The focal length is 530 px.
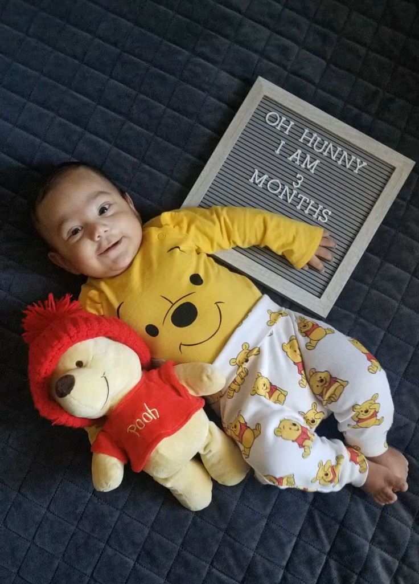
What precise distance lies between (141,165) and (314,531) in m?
0.76

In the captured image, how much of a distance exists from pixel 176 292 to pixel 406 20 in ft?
2.42

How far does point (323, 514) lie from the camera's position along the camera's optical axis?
3.10 feet

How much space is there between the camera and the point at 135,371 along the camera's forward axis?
2.81ft

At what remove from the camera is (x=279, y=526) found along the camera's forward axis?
0.94 m

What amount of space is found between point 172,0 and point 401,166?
0.59 metres

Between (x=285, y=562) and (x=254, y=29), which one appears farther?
(x=254, y=29)

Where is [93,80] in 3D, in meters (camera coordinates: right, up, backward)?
(-0.24, 0.43, -1.09)

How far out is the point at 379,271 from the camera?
1.03m

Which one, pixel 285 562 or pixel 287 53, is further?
pixel 287 53

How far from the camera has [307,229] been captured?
1.00m

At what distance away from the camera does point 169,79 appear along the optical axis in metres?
1.09

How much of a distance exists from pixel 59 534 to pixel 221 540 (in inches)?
11.3

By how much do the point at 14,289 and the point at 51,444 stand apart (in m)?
0.30

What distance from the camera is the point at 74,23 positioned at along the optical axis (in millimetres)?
1111

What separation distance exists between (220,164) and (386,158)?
0.33 m

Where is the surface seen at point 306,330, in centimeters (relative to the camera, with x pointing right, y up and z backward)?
(17, -7, -95)

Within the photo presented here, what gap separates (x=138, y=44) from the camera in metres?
1.10

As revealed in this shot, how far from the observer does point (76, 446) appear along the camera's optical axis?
3.17ft

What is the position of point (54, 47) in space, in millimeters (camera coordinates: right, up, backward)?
(-324, 509, -1104)
